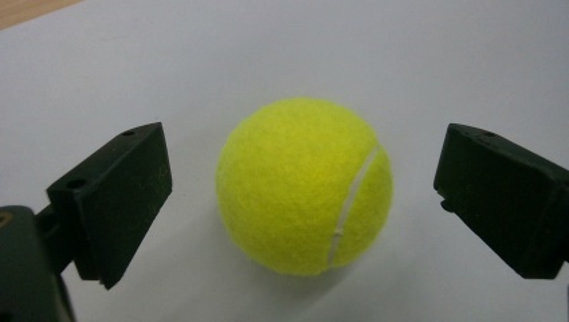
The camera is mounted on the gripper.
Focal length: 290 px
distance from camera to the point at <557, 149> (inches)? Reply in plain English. That's 6.4 in.
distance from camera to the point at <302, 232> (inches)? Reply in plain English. That's 3.3 in.
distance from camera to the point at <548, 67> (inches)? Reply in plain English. That's 7.3 in.
